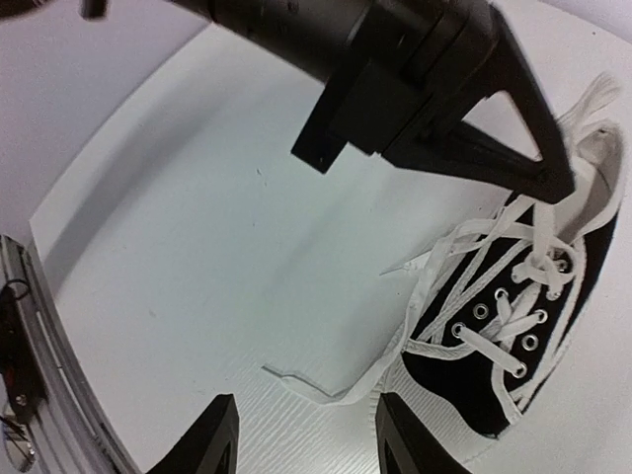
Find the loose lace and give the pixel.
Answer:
(346,398)

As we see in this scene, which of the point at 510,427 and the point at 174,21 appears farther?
the point at 174,21

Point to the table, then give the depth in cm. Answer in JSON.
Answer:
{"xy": [197, 247], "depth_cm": 29.2}

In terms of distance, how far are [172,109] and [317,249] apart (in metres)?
0.287

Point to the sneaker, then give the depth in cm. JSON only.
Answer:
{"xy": [464, 380], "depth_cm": 15.8}

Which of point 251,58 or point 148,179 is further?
point 251,58

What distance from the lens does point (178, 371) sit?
9.84 inches

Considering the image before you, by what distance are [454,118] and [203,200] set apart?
257mm

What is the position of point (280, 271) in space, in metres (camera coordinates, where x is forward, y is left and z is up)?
(0.260, 0.022, -0.026)

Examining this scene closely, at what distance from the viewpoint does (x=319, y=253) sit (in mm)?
257

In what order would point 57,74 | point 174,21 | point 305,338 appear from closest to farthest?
point 305,338 < point 57,74 < point 174,21

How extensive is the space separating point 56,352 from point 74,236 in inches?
5.71

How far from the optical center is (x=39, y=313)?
1.074 feet

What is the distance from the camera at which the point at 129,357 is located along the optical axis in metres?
0.268

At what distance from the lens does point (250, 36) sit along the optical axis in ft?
0.343

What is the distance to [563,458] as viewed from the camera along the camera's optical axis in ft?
0.483

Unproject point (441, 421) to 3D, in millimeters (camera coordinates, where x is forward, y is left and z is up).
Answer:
(167, -77, -106)

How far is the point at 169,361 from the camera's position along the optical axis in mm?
256

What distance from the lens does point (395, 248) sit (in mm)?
242

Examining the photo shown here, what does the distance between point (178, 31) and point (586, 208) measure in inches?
22.65
